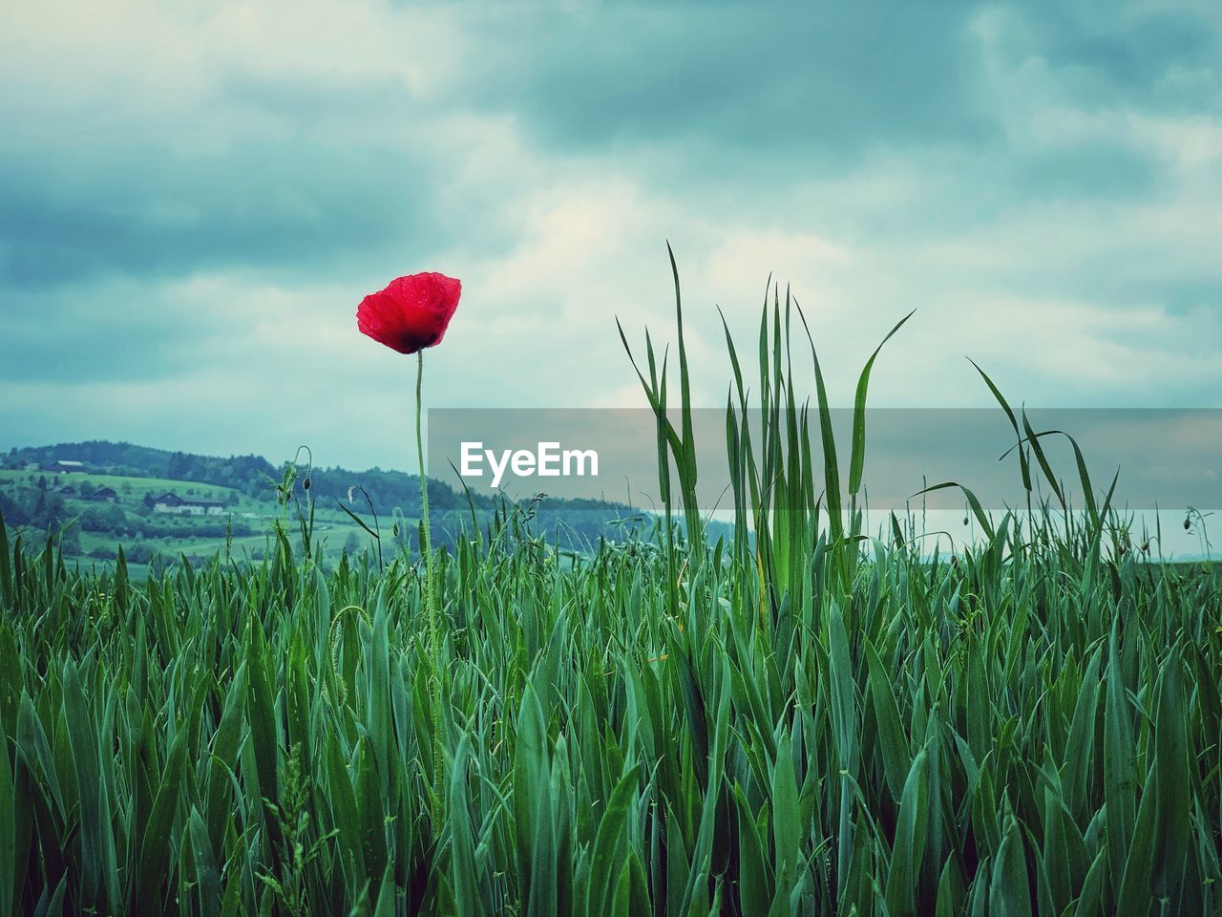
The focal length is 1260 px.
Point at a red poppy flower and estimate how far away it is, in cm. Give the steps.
Location: (410, 310)
Edges: (361, 330), (461, 291)
Size in the image = √((461 - 361)² + (330 - 291)²) = 107 px
True size ≈ 6.9 cm
Distance = focal length · true size / size in the image = 1260 · 6.9 / 107 = 81.3 cm
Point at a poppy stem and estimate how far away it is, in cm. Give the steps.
Location: (431, 585)
Edges: (419, 350), (437, 830)
Size in the image = √((437 - 419)² + (830 - 350)²) = 480 px
True size ≈ 26.8 cm
Distance = focal length · true size / size in the image = 1260 · 26.8 / 480 = 70.3 cm
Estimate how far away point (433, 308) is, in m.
0.803
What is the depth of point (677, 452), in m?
1.100
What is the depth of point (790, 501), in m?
1.050
